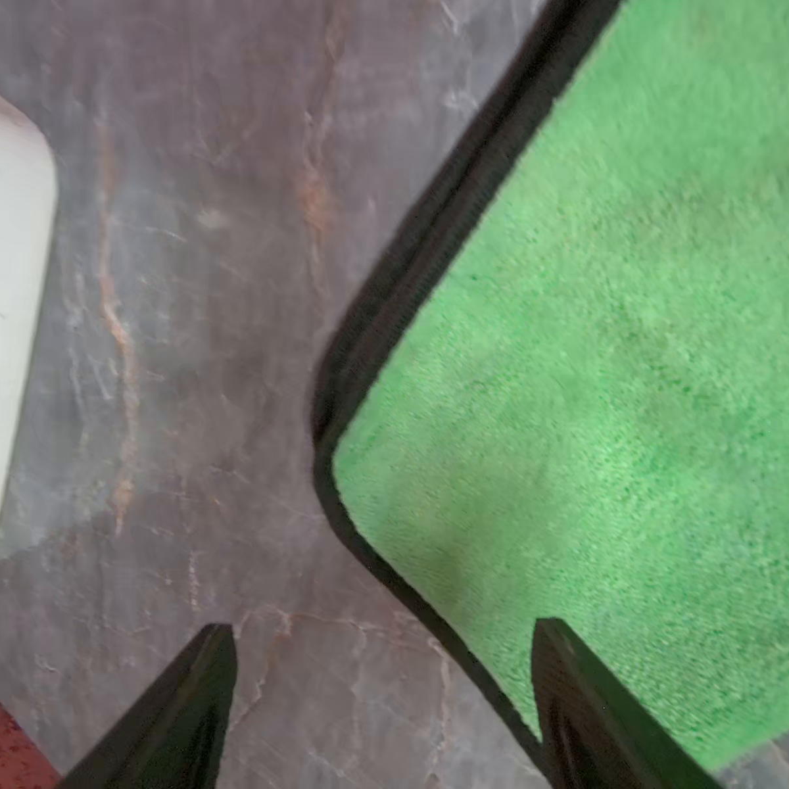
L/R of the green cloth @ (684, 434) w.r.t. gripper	right
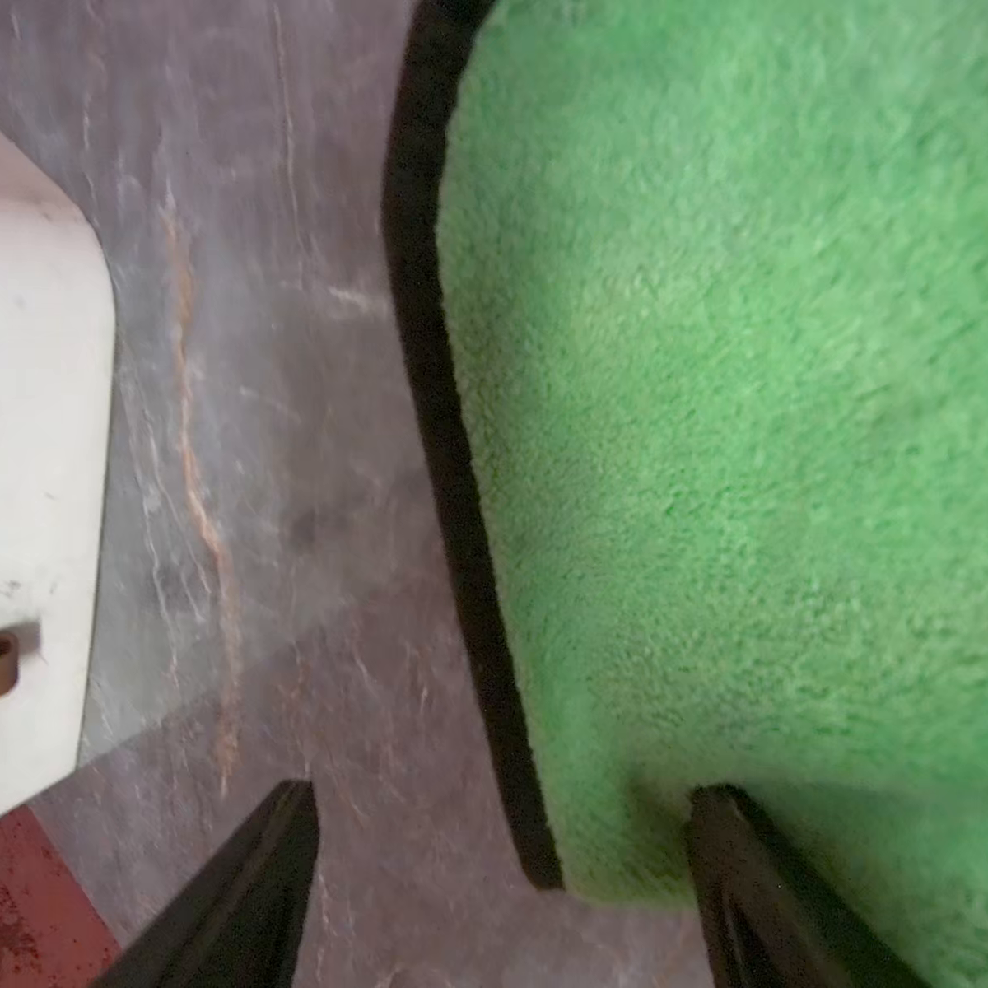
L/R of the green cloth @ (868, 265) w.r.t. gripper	right
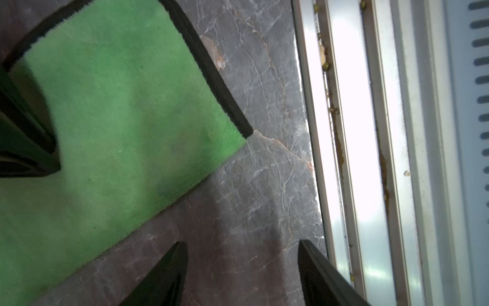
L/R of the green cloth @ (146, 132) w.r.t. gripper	left
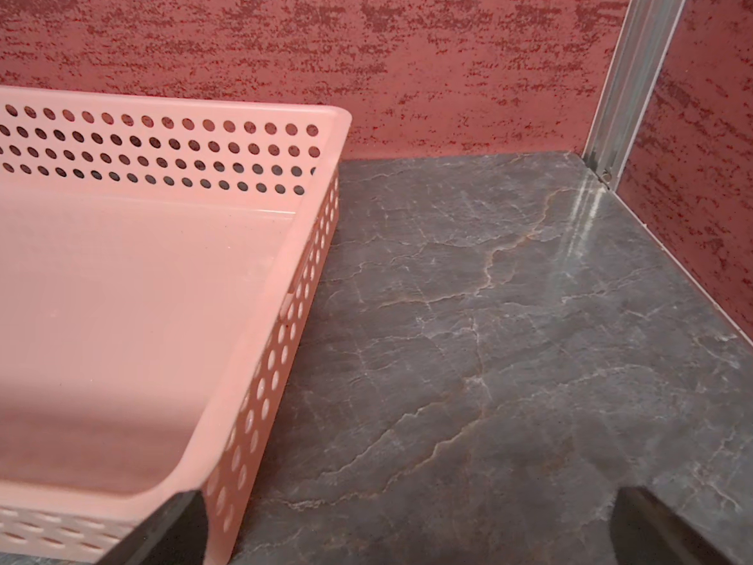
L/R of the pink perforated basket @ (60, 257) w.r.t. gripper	left
